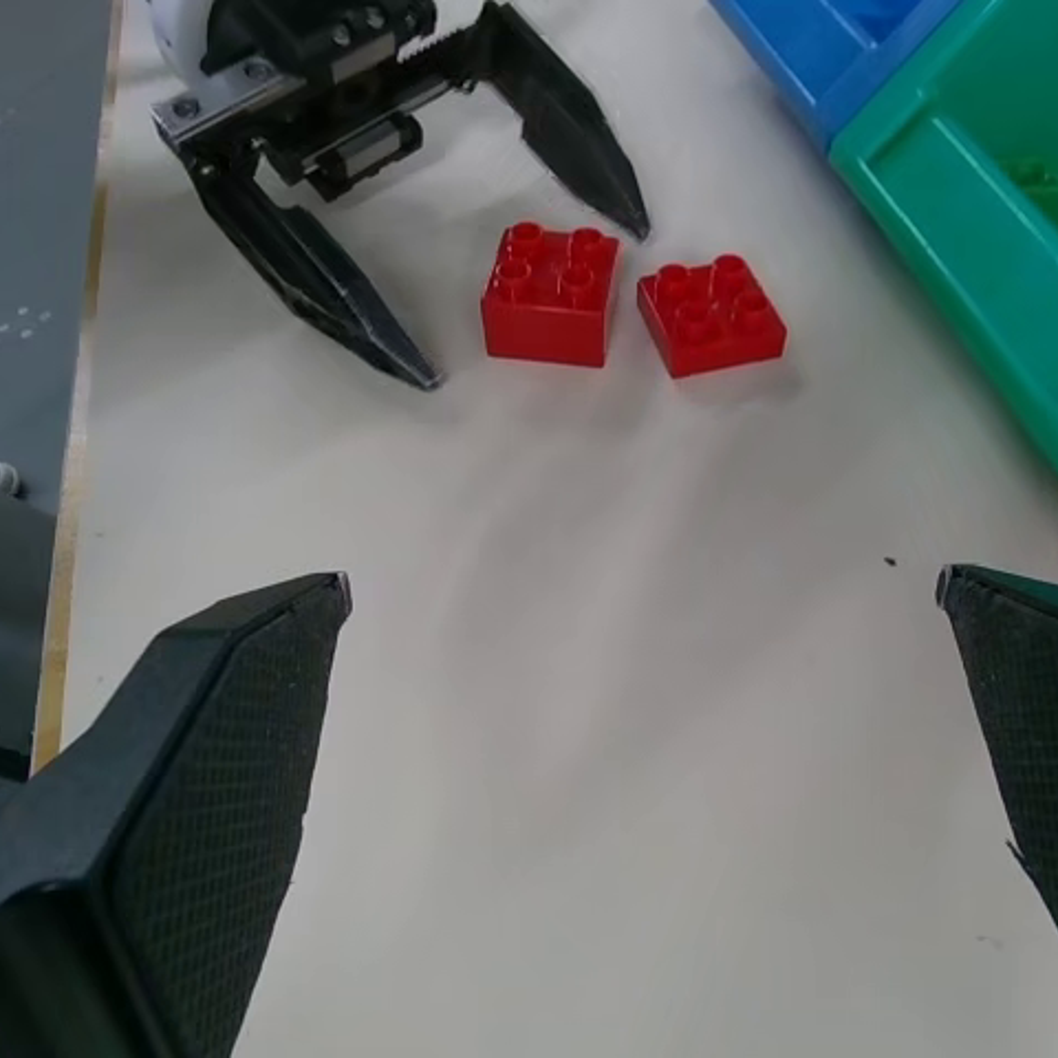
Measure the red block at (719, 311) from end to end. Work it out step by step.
Real size ≈ 3.3 cm
Edge pixels: (648, 326), (769, 302)
Size in pixels = √((769 − 648)² + (326 − 302)²) = 123 px
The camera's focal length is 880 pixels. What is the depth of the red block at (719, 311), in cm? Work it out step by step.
Depth = focal length × real size ÷ size in pixels = 880 × 3.3 ÷ 123 = 23.6 cm
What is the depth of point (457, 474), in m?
0.214
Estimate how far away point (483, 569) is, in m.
0.201
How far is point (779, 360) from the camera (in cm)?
23.8
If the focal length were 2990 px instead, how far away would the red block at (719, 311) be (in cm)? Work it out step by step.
Depth = focal length × real size ÷ size in pixels = 2990 × 3.3 ÷ 123 = 80.2 cm
